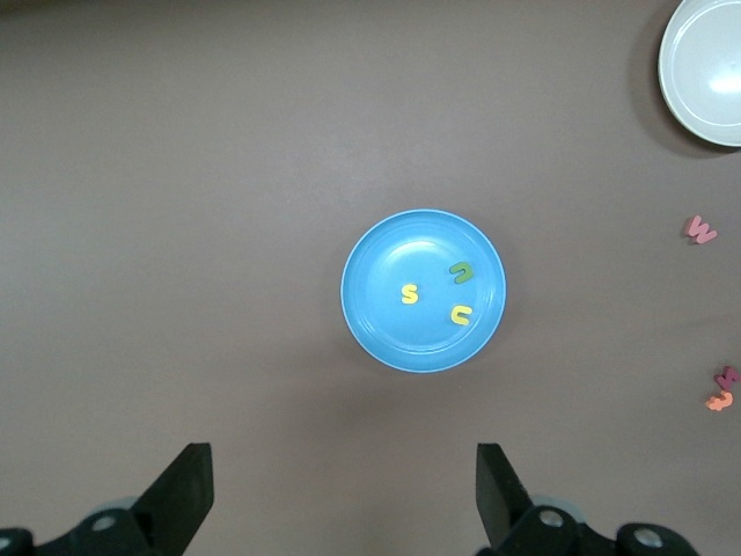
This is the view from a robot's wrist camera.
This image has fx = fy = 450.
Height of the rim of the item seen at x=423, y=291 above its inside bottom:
17 mm
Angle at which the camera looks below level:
85 deg
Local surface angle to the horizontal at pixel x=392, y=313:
1 deg
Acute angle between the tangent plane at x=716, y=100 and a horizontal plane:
1 deg
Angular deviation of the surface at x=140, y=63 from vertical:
90 deg
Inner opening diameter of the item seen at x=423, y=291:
185 mm
